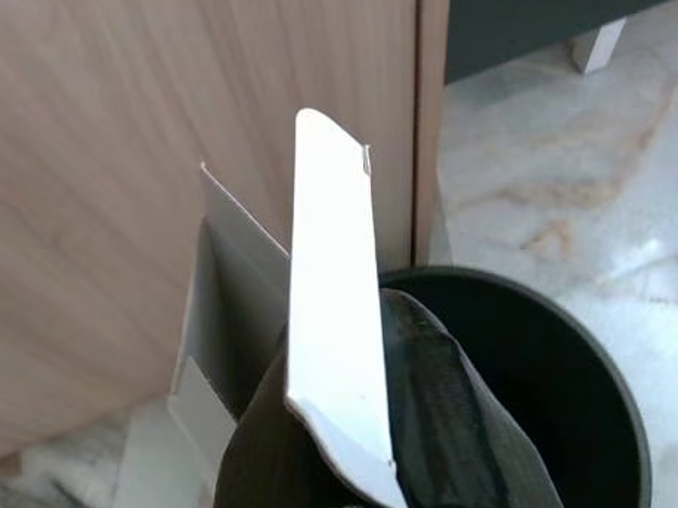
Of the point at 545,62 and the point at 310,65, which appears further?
the point at 545,62

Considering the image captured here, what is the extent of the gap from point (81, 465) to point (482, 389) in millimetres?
796

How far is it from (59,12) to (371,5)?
0.15m

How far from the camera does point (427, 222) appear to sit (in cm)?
55.5

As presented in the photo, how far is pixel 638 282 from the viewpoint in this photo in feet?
2.57

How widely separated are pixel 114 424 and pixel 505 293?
0.53 meters

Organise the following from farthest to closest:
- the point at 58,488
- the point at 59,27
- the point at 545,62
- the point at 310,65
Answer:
1. the point at 545,62
2. the point at 58,488
3. the point at 310,65
4. the point at 59,27

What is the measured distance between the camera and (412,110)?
399 millimetres

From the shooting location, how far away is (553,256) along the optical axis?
80.6 cm

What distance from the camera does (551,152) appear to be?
0.87 meters

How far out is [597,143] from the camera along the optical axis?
2.852 feet

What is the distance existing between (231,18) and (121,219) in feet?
0.51

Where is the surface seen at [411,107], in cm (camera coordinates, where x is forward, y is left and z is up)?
(39.5, -4.7, 9.6)

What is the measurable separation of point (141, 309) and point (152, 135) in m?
0.20

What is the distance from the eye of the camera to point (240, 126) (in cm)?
34.2

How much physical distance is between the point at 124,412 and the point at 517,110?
0.70 metres

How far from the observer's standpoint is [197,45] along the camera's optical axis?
0.926 feet

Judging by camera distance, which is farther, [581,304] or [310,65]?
[581,304]

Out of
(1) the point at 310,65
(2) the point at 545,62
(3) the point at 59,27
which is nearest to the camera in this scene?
(3) the point at 59,27

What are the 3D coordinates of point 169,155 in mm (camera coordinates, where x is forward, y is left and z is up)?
(339, 97, 56)

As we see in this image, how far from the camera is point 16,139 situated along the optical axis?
287 millimetres

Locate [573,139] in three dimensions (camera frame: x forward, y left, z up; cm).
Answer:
(87.5, -33.5, 16.4)
